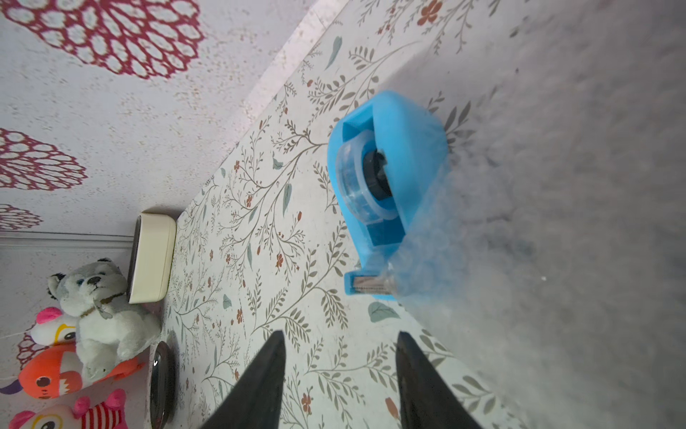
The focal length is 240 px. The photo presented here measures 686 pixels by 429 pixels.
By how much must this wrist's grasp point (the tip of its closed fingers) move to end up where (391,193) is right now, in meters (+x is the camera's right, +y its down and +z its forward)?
(0.024, -0.058, 0.020)

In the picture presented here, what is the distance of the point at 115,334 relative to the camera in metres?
0.527

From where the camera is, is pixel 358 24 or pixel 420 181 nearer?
pixel 420 181

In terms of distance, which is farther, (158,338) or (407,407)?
(158,338)

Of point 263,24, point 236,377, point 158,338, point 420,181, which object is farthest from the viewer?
point 158,338

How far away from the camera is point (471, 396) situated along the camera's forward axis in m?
0.112

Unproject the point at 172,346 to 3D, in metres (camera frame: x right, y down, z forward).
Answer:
(-0.356, 0.269, 0.508)

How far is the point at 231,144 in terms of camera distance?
1.394 ft

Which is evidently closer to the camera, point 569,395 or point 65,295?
point 569,395

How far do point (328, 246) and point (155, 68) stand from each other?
0.300 metres

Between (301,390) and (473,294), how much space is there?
0.533 feet

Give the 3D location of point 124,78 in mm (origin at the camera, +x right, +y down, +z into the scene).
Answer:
(-266, -151, 294)

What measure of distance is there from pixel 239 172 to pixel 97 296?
48.0 centimetres

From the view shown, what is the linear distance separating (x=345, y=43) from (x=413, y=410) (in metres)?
0.235

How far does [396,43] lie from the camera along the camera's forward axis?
0.550ft

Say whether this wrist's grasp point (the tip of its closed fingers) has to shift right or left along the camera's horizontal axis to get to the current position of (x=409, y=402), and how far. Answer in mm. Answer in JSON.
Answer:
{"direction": "right", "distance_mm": 23}

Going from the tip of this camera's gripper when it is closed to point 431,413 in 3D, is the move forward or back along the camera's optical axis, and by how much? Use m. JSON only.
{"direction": "back", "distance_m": 0.034}

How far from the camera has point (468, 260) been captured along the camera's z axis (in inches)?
4.67

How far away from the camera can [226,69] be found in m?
0.303

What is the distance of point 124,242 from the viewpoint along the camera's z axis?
0.756 meters

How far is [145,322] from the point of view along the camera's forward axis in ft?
1.883

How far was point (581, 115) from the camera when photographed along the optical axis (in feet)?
0.313

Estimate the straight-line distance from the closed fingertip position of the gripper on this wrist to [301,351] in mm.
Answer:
128

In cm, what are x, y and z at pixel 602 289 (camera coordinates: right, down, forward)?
(9.5, 2.7, 8.6)

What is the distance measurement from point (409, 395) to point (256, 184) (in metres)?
0.271

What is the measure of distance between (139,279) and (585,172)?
74.1cm

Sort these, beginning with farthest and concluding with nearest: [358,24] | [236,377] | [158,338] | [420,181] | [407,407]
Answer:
[158,338] → [236,377] → [358,24] → [420,181] → [407,407]
